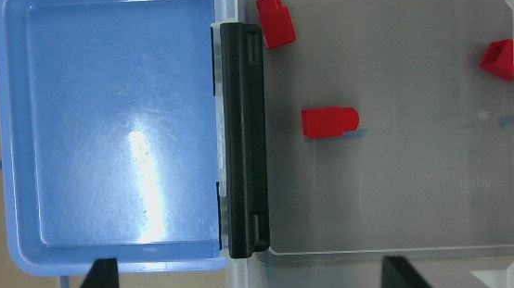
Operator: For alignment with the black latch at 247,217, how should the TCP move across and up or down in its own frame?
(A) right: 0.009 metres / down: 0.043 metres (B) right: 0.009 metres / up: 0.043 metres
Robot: (A)
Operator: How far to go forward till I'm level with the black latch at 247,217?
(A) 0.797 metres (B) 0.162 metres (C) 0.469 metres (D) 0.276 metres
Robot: (B)
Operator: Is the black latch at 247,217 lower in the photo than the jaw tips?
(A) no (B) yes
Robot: (A)
